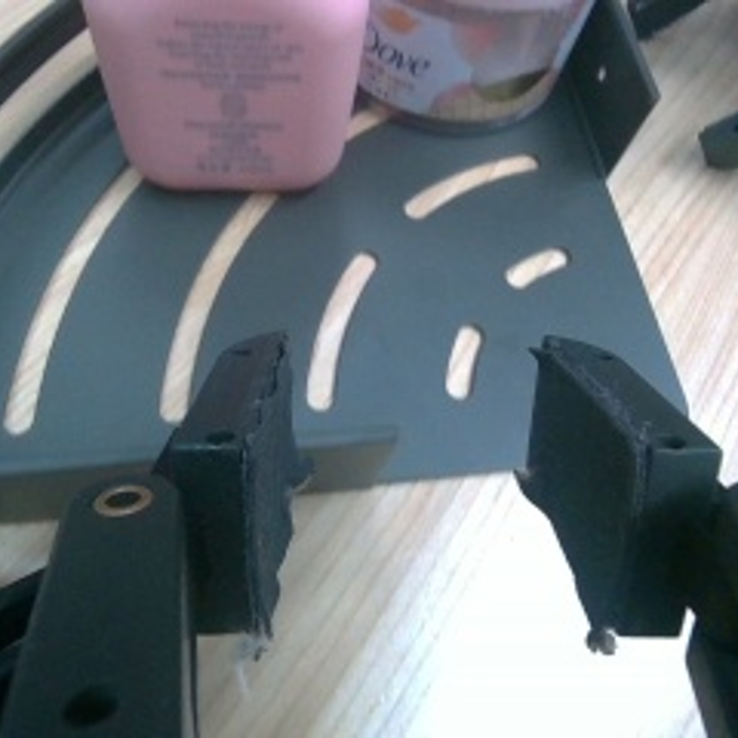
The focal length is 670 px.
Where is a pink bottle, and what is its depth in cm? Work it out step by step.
Pixel: (229, 72)
Endpoints: (109, 95), (352, 95)
Size in the image = 352 - 109 = 243 px
Physical size ~ 6.4 cm
Distance = focal length * physical size / size in the image = 670 * 6.4 / 243 = 17.6 cm
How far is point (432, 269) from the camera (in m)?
0.215
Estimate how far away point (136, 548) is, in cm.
6.5
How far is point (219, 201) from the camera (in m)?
0.217
